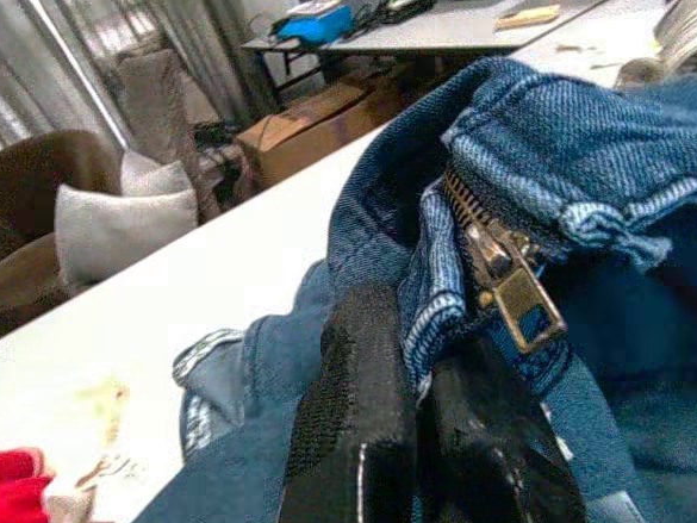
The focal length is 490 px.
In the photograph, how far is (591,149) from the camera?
2.46 inches

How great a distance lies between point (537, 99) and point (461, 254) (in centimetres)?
2.5

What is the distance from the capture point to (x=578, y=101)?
0.07 meters

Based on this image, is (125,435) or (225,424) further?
(125,435)

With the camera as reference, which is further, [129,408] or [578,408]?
[129,408]

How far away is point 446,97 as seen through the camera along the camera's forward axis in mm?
88

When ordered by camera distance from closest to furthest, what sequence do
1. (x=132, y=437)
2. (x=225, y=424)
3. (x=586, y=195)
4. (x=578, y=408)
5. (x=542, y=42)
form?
(x=586, y=195) < (x=578, y=408) < (x=225, y=424) < (x=132, y=437) < (x=542, y=42)

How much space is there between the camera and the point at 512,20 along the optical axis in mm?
998

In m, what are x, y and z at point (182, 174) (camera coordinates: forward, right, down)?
(1.286, -0.438, -0.230)

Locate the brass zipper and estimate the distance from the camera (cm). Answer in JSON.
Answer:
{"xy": [508, 285], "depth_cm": 6.5}

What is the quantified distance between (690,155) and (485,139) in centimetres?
2.7

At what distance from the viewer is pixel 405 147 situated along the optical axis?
100 millimetres

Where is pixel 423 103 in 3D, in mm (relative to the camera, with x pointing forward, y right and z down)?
(93, 15, -31)

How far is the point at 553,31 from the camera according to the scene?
0.90 metres

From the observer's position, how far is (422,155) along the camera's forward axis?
9.9 centimetres

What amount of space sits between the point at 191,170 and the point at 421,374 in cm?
134.7

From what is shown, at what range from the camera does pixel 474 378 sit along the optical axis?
0.06 meters

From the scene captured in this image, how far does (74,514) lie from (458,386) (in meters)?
0.28
